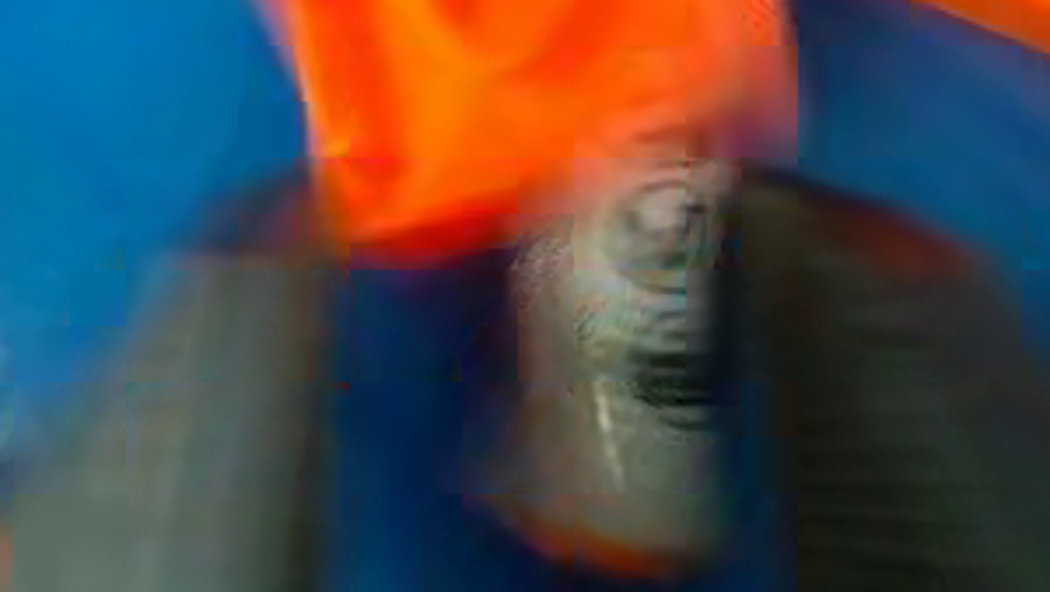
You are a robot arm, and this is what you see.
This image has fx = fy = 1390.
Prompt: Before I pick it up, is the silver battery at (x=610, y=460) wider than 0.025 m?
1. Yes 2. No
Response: 2

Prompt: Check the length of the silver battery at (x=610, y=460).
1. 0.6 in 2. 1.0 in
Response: 2

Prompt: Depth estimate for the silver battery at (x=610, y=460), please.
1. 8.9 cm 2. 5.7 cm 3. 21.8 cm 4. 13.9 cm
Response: 1

